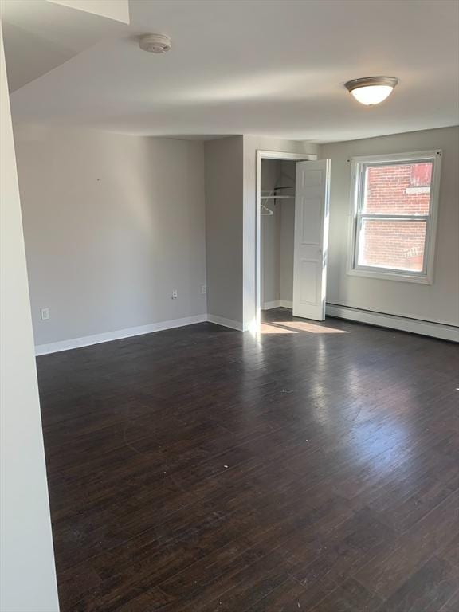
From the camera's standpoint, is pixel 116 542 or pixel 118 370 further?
pixel 118 370

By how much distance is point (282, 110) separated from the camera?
3.84m

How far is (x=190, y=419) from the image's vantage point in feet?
11.2

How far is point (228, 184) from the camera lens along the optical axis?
223 inches

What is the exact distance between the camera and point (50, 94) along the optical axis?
3240mm

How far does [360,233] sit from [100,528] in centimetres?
494

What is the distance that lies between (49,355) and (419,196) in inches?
181

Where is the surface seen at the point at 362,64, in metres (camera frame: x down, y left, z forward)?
(-1.37, -0.75, 2.58)

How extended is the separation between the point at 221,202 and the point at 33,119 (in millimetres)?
2381

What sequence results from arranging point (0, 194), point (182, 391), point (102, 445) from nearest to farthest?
point (0, 194), point (102, 445), point (182, 391)

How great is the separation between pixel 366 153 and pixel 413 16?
4.02 metres

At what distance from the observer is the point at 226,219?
5770 millimetres

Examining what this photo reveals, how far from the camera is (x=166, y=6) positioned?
1.80m

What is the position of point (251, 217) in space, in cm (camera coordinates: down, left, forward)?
(-110, -27, 563)

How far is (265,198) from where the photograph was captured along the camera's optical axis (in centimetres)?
618

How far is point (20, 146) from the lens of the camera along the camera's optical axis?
14.7 feet

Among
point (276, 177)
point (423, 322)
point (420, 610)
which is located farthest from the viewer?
point (276, 177)

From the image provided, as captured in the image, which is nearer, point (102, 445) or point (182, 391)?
point (102, 445)

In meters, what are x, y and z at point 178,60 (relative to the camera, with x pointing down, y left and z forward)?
(-1.33, 0.28, 2.47)

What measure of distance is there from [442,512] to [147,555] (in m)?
1.51

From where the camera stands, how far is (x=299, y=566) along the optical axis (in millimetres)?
2023

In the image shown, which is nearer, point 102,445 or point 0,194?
point 0,194

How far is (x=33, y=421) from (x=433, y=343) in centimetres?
491
